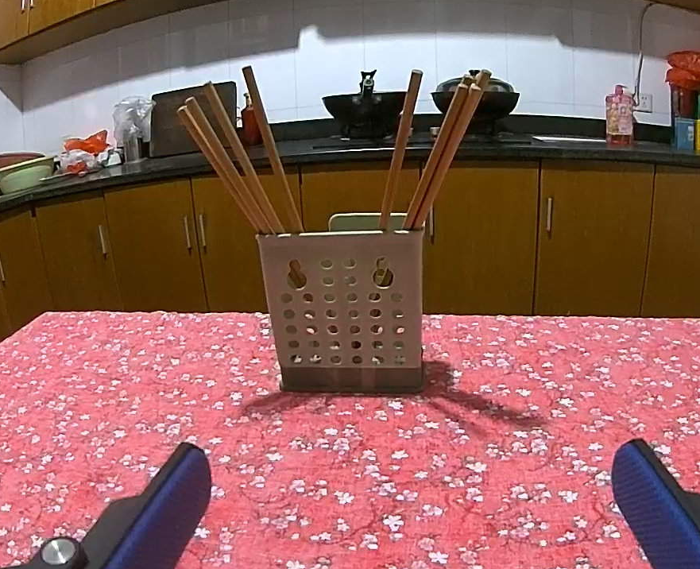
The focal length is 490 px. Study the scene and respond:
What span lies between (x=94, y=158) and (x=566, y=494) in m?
2.363

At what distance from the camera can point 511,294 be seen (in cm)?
158.6

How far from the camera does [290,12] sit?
6.196 feet

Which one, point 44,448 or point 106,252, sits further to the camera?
point 106,252

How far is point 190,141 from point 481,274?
54.59 inches

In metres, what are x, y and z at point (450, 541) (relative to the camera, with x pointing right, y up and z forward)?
(0.056, -0.150, 0.253)

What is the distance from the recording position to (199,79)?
2.021 metres

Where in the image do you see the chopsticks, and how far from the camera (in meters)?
(244,156), 0.353 meters

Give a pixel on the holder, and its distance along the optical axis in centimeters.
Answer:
[350, 319], 40.2 centimeters

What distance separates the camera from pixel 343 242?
0.376 meters

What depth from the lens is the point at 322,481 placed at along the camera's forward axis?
0.315 metres

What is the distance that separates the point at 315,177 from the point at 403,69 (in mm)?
754

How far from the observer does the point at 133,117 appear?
1.991m

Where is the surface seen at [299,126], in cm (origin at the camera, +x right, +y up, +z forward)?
(-23.0, 67.8, 202.7)

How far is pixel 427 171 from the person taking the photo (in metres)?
0.332

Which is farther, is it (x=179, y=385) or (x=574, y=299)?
(x=574, y=299)

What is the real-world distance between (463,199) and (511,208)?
158 millimetres

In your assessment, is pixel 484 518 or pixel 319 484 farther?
pixel 319 484

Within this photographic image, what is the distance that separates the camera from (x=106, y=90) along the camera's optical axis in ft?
6.797
